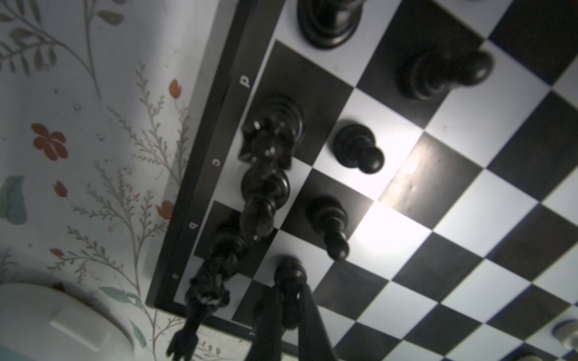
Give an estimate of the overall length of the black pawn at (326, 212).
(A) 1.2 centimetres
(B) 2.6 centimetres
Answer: B
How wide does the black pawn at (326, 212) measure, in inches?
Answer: 0.5 inches.
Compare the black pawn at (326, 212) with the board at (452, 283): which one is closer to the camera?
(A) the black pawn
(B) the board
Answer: A
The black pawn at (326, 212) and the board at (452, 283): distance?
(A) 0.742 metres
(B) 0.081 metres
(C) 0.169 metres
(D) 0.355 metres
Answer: B
